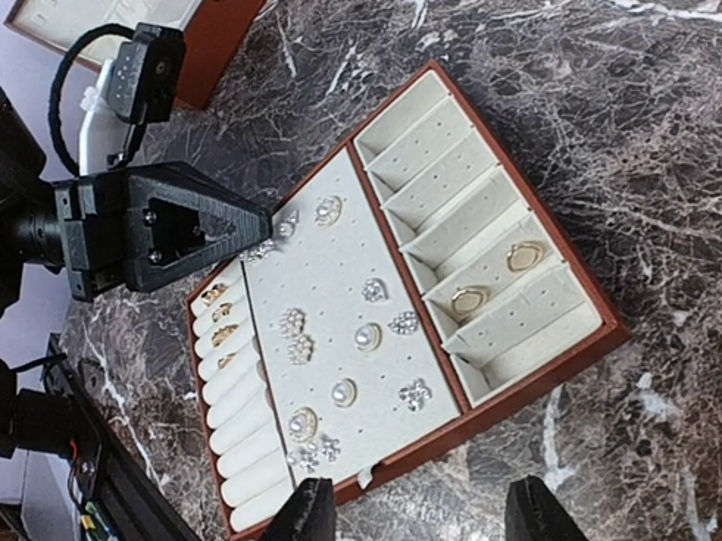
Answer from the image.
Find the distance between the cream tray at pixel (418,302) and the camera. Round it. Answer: 19 cm
